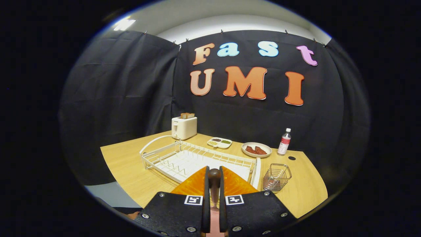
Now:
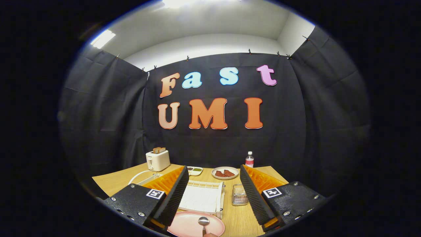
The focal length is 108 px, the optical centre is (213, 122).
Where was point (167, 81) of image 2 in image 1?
[201, 50]
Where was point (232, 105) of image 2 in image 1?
[272, 76]
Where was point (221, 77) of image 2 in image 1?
[260, 49]
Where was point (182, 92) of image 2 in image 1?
[217, 60]
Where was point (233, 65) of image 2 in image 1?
[272, 40]
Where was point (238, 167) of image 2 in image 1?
[271, 146]
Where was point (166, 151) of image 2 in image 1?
[195, 118]
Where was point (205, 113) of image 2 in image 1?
[242, 81]
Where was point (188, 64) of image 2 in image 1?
[223, 36]
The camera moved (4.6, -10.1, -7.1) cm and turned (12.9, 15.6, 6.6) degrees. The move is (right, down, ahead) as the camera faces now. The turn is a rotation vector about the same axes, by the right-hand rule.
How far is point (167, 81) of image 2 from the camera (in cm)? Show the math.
Match in image 1: (201, 50)
Lens distortion: too large to triangulate
Estimated depth ≈ 107.2 cm
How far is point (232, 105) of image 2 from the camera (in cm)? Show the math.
Match in image 1: (272, 76)
Lens distortion: too large to triangulate
Estimated depth ≈ 88.0 cm
